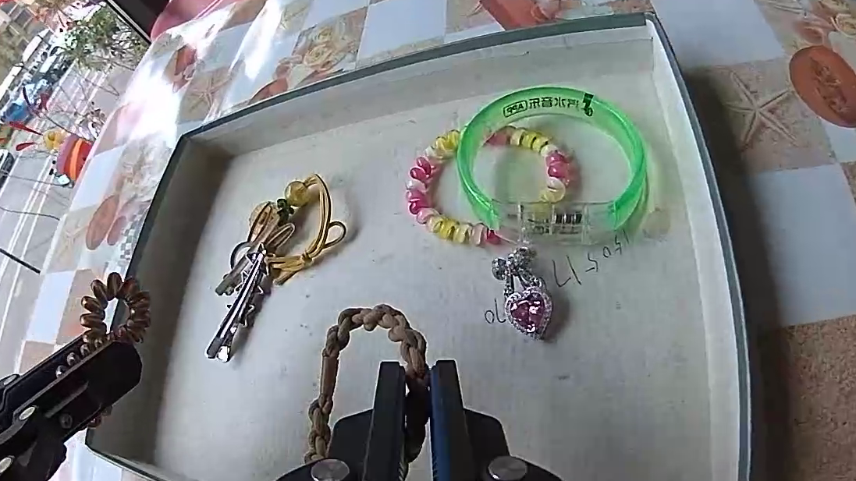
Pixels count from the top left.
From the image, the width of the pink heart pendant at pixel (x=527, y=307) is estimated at 1.8 centimeters.
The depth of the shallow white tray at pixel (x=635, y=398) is 14.7 centimeters.
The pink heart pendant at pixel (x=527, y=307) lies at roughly 16.8 centimeters from the camera.
